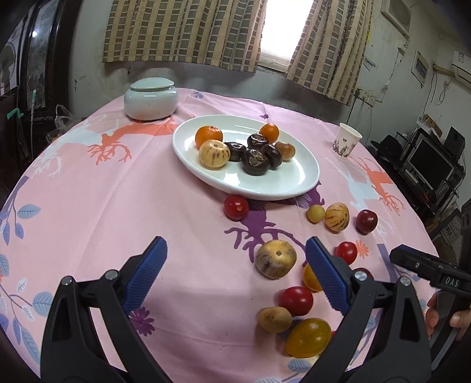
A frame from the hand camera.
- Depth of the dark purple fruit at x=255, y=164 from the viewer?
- Somewhere near 26.4 centimeters.
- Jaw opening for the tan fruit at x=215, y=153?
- That'd be about 4.5 centimeters.
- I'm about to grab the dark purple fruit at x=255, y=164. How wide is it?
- Probably around 4.4 centimeters.
